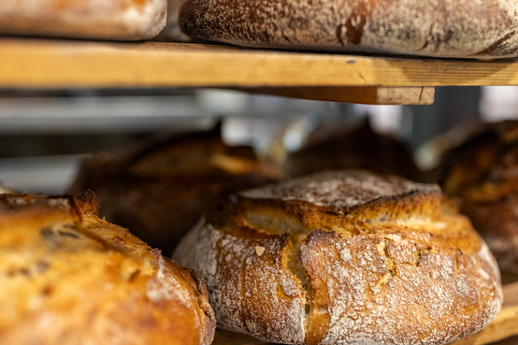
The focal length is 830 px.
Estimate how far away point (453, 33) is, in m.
0.569
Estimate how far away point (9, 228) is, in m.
0.515
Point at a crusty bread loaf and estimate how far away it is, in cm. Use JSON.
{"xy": [344, 263], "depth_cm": 60.9}
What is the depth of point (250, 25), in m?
0.586
